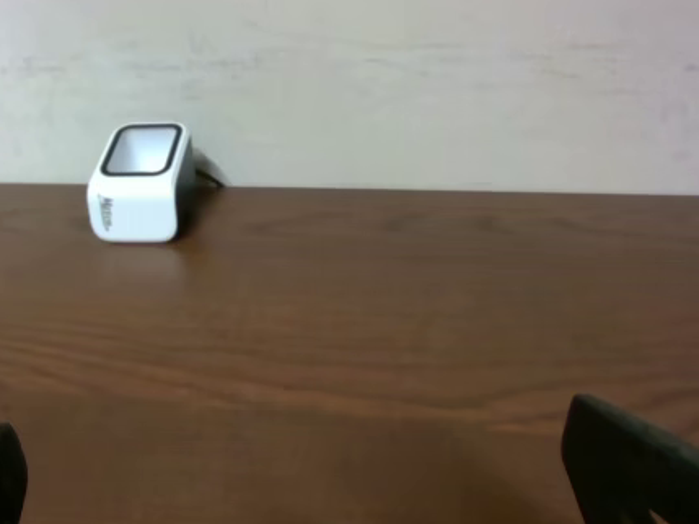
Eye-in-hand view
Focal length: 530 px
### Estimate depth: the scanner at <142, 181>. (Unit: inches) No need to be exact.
Roughly 18 inches.

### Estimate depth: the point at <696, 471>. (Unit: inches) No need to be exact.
Roughly 3 inches.

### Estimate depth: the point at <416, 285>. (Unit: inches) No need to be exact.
Roughly 17 inches.

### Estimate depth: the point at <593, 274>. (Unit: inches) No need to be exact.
Roughly 18 inches.

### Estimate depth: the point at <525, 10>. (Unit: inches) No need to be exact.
Roughly 20 inches.

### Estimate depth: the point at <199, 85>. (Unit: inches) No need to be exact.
Roughly 22 inches.

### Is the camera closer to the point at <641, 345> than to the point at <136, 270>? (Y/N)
Y.

